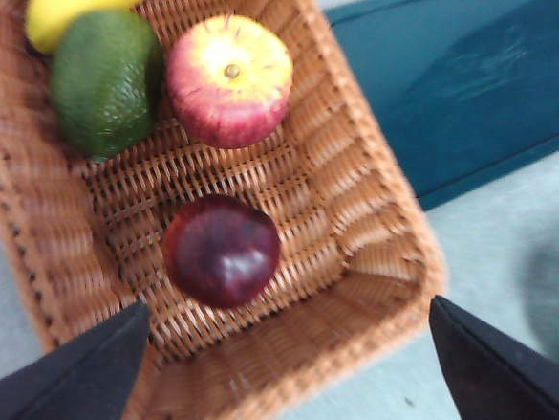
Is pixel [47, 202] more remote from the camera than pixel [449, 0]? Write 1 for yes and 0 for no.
0

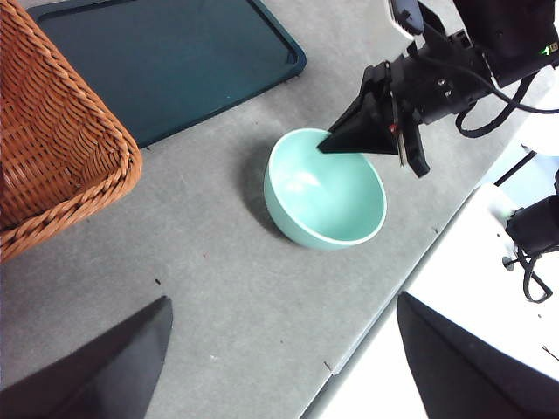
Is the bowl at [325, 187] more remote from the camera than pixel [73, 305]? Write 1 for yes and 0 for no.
1

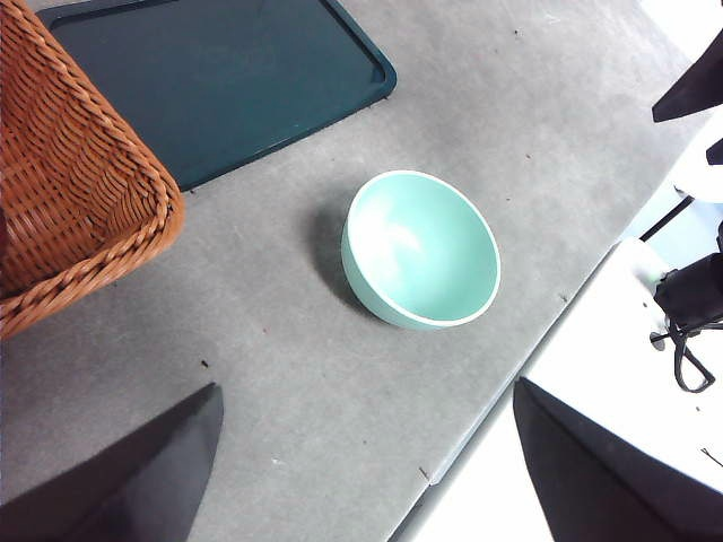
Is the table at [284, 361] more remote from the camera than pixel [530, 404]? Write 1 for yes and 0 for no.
1

